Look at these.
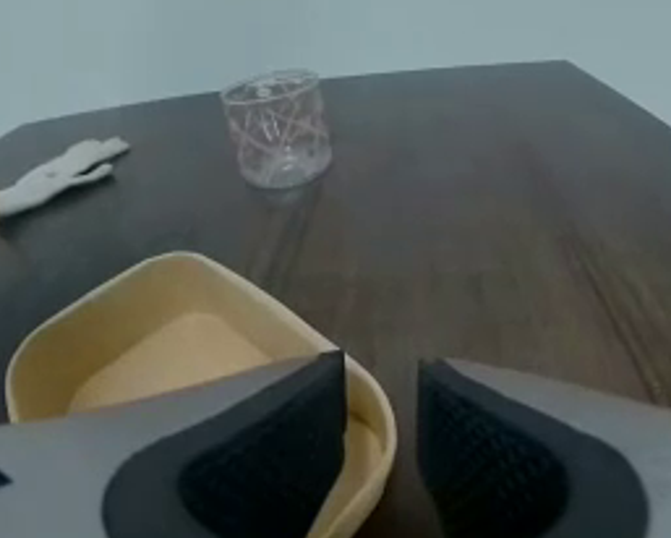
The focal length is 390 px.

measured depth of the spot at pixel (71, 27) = 64.0 centimetres.
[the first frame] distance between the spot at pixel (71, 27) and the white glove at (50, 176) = 44.4 centimetres.
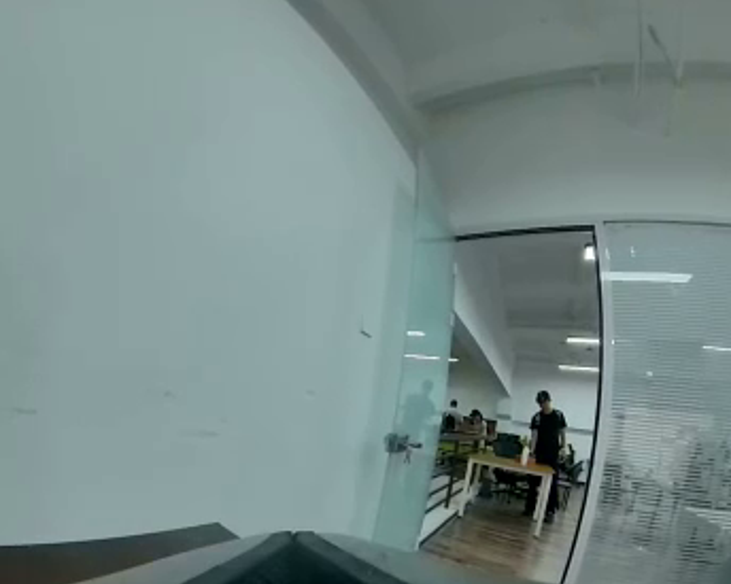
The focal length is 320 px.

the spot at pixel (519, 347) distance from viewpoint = 530.0 centimetres.
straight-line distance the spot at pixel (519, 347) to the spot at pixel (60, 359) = 584.7 centimetres.
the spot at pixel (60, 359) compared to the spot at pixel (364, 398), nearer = The spot at pixel (60, 359).
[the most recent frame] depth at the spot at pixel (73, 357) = 42.2 centimetres.
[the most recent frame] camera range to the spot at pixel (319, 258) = 114.2 centimetres.
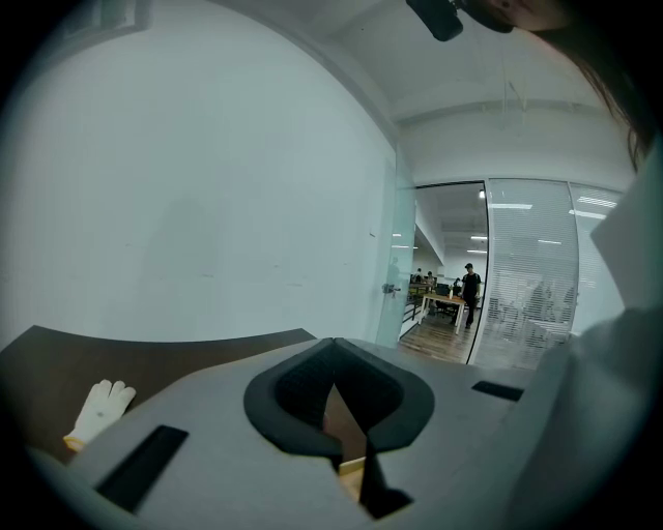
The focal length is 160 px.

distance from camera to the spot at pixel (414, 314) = 433.3 centimetres.
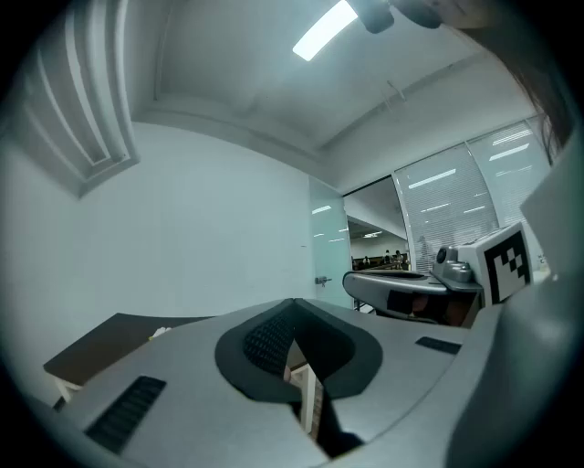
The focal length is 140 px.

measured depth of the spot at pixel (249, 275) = 129.7 centimetres.
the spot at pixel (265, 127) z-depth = 204.6 centimetres.
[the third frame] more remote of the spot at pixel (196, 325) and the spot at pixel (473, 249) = The spot at pixel (473, 249).
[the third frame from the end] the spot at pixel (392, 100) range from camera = 265.3 centimetres.
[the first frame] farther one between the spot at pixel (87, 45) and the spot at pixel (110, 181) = The spot at pixel (87, 45).
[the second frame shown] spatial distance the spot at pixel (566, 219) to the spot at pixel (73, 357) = 271.8 centimetres.
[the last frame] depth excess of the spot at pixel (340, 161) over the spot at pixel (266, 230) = 121.2 centimetres.
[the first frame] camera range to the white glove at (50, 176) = 45.3 centimetres.
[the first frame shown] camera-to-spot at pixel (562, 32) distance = 55.4 centimetres.
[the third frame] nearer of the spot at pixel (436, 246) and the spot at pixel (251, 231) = The spot at pixel (251, 231).
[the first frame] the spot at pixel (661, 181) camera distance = 26.8 centimetres.
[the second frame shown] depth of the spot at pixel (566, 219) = 224.2 centimetres.
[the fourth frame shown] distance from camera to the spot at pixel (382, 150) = 200.1 centimetres.
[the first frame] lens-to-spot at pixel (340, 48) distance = 62.4 centimetres.
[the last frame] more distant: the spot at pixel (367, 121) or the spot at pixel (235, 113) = The spot at pixel (367, 121).
